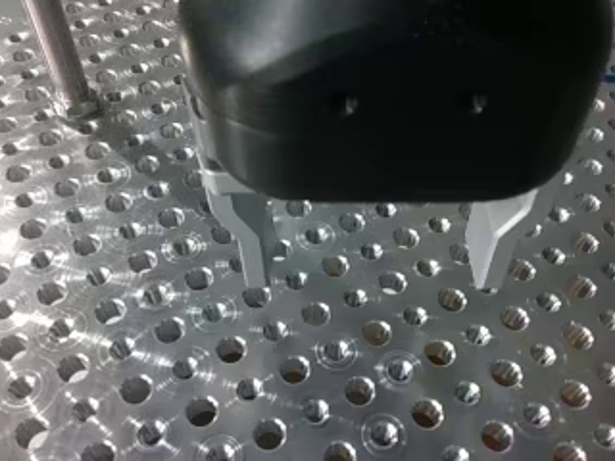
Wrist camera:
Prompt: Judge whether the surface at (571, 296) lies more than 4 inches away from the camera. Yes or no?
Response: yes

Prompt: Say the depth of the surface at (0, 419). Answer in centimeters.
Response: It's roughly 16.2 centimeters from the lens.

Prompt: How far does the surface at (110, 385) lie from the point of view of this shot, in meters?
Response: About 0.169 meters.

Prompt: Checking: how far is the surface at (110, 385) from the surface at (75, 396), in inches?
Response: Estimated: 0.4 inches.

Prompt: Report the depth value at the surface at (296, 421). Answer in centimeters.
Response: Close to 16.3 centimeters.

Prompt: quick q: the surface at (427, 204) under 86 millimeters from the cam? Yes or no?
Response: no

